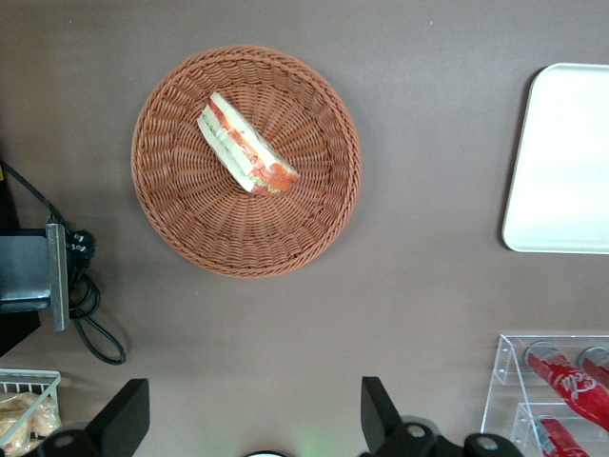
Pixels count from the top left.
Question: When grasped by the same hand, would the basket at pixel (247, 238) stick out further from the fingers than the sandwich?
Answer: Yes

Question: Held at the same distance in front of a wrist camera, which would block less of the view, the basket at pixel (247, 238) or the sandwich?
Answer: The sandwich

